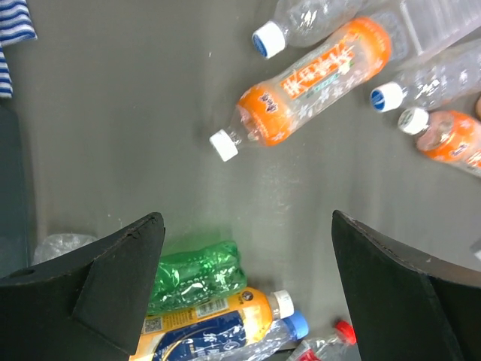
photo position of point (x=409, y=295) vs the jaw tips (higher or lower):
Lower.
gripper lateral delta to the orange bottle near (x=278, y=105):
1.2in right.
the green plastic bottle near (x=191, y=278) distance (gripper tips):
7.1in.
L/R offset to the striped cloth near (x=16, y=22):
8.6in left.
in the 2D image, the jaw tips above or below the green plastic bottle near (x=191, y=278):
Above.
